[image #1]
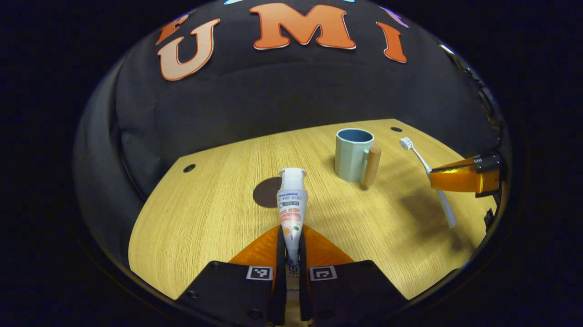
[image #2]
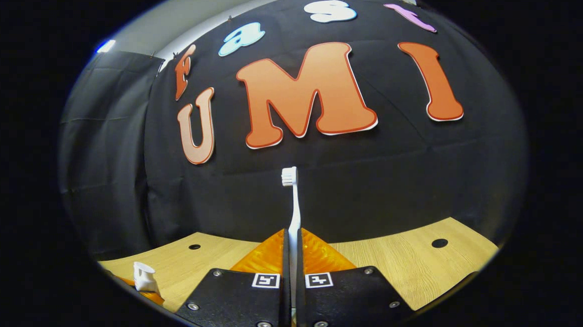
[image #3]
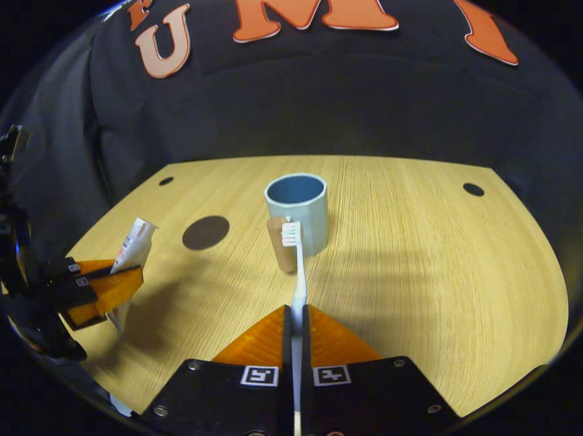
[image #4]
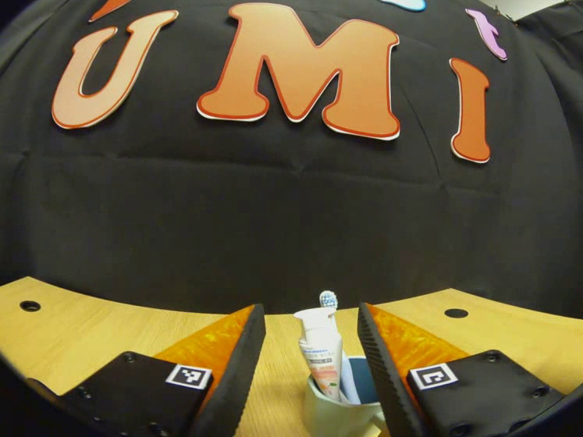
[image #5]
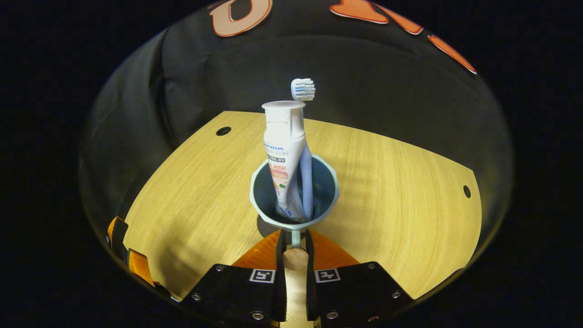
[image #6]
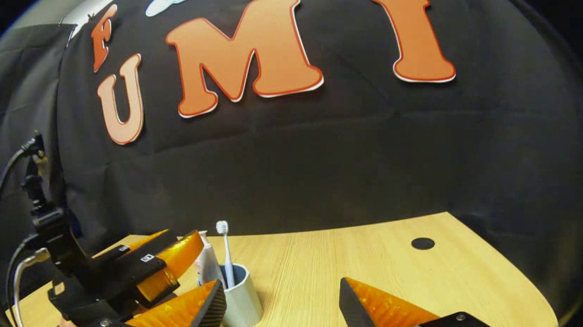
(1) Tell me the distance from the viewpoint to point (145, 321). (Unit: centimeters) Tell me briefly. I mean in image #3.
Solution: Looking through the camera, point (145, 321) is about 23 cm away.
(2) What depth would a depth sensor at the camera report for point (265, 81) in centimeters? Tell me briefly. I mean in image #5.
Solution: Along the camera's viewing axis, point (265, 81) is 36 cm out.
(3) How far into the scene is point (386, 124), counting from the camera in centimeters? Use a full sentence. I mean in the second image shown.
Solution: From where the picture was taken, point (386, 124) is about 36 cm away.
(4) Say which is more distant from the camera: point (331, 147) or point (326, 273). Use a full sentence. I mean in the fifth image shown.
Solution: Seen from the camera, of point (331, 147) and point (326, 273) the further one is point (331, 147).
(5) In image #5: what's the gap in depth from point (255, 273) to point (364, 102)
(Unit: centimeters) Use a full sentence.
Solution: Behind point (255, 273), at a greater camera distance, sits point (364, 102), by 23 cm.
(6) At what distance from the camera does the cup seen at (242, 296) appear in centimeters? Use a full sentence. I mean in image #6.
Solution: The range from the camera to the cup seen at (242, 296) is 24 cm.
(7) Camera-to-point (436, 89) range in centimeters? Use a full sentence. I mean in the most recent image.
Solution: The estimated depth of point (436, 89) from the camera is 42 cm.
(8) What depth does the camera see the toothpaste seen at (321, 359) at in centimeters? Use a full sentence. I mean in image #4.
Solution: The distance between the lens and the toothpaste seen at (321, 359) is 14 cm.
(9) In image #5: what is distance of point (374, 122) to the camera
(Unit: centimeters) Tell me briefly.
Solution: The depth at point (374, 122) is 33 cm.
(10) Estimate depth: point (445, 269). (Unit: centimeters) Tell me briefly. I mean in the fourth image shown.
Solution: The camera's distance to point (445, 269) comes out to 56 cm.
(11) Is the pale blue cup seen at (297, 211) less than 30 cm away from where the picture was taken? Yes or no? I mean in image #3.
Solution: yes
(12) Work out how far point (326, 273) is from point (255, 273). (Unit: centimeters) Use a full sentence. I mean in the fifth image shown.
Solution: Point (255, 273) lies at a distance from point (326, 273) of about 4 cm.
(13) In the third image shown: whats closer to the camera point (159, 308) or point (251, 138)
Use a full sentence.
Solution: The nearer to the camera, of point (159, 308) and point (251, 138), is point (159, 308).
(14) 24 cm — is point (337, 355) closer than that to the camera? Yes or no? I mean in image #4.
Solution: yes
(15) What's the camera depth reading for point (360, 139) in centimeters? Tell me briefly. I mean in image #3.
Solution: The z-distance from the camera to point (360, 139) is 46 cm.
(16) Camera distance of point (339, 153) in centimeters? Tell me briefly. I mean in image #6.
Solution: Judging by eye, point (339, 153) is 50 cm from the camera.
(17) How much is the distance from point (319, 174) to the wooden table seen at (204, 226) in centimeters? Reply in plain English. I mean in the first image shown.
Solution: Straight-line distance, point (319, 174) to the wooden table seen at (204, 226): 31 cm.
